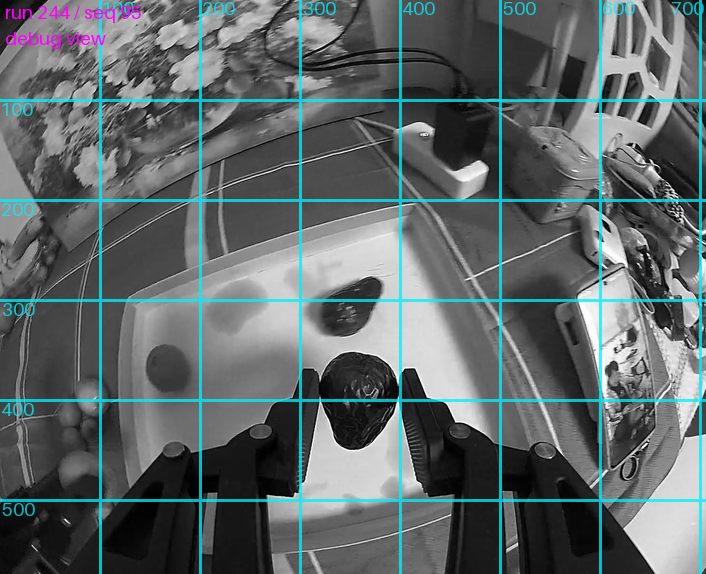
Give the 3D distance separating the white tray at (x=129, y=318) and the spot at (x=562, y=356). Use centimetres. 38.4 centimeters
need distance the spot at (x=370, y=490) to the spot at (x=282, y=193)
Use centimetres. 28.5 centimeters
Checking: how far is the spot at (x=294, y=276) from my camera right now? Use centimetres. 24.3 centimeters
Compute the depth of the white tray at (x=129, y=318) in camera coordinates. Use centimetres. 21.2 centimeters
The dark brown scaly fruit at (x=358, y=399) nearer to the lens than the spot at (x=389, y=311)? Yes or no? yes
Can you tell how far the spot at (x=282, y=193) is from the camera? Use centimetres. 29.5 centimeters
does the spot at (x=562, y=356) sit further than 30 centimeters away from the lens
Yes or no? no
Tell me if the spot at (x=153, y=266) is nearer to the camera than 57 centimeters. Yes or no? yes
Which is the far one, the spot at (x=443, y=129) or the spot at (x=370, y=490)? the spot at (x=443, y=129)
